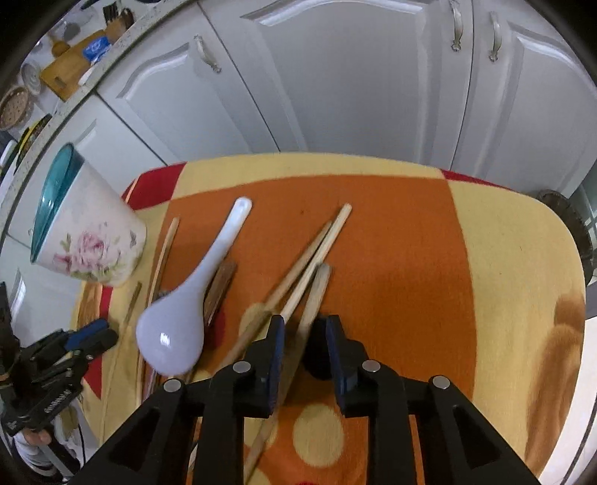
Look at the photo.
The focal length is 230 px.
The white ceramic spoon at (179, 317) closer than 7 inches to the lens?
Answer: yes
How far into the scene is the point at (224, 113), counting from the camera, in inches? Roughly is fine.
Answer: Estimated at 18 inches.
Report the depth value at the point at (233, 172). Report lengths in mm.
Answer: About 199 millimeters from the camera.
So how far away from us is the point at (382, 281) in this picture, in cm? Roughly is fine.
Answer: Estimated at 13 centimeters.
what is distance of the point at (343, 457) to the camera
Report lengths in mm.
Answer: 94 millimeters.
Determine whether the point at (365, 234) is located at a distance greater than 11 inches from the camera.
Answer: no
